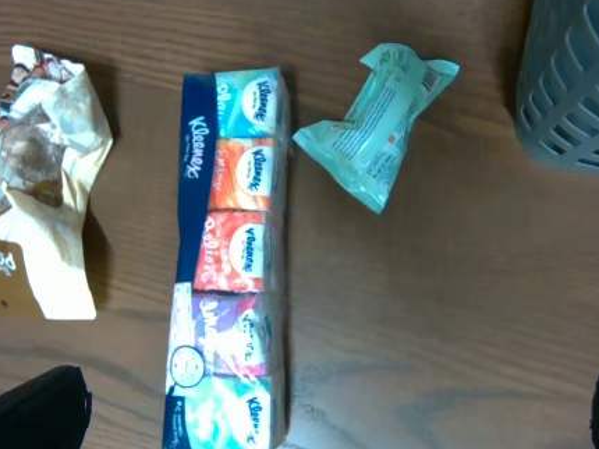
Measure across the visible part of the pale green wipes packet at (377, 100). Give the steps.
Actual size: about 10.9 cm
Edges: (335, 178), (407, 47)
Apparent size = sqrt((407 - 335)^2 + (178 - 47)^2) = 149 px
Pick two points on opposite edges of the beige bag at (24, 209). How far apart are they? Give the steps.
Actual size: about 22.3 cm
Edges: (15, 314), (40, 51)
Apparent size = sqrt((40 - 15)^2 + (314 - 51)^2) = 264 px
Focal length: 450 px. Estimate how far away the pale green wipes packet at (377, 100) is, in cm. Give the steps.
Distance = focal length * actual size / apparent size = 450 * 10.9 / 149 = 32.9 cm
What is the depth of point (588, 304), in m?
0.332
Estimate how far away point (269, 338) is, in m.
0.308
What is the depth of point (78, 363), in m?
0.363
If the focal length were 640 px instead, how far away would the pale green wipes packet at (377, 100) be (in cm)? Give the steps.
Distance = focal length * actual size / apparent size = 640 * 10.9 / 149 = 46.8 cm
